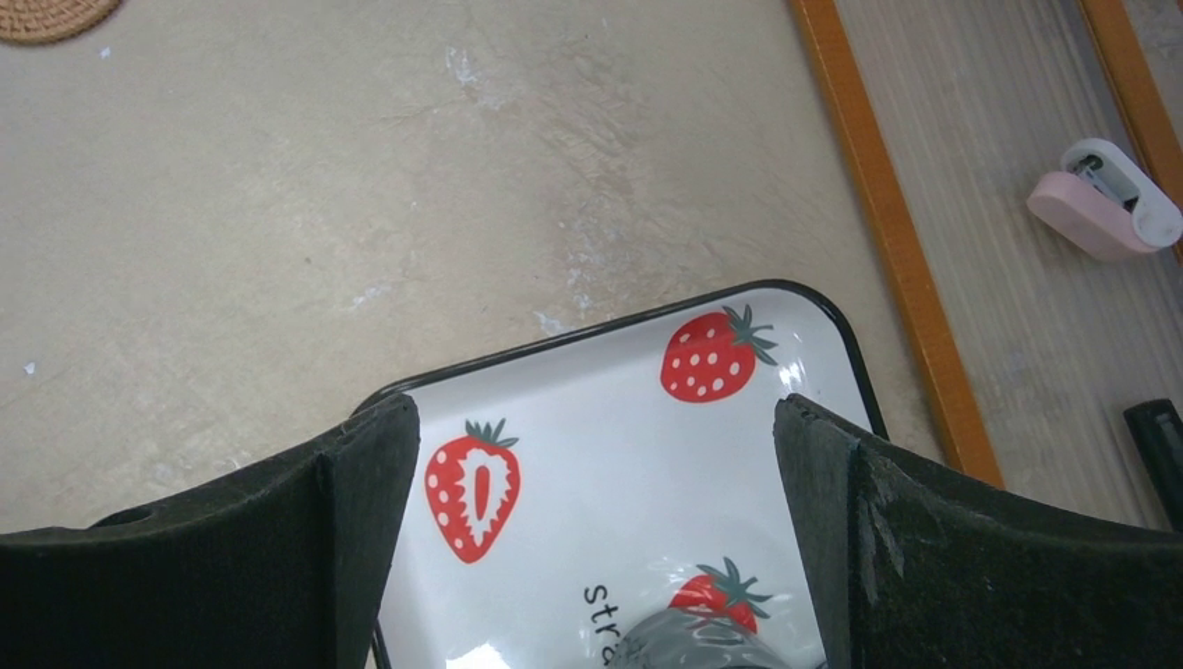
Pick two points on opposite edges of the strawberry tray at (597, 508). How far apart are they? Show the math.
True size: about 15.4 cm
Edge pixels: (626, 318), (626, 632)
Size in pixels = 632 - 318 = 314 px
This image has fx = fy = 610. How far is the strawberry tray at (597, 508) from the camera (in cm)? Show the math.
Distance from the camera = focal length * true size / size in pixels = 610 * 15.4 / 314 = 29.9 cm
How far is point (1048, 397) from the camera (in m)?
0.328
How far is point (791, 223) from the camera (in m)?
0.331
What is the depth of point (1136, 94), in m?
0.335
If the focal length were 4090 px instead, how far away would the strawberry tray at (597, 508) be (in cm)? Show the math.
Distance from the camera = focal length * true size / size in pixels = 4090 * 15.4 / 314 = 200.6 cm
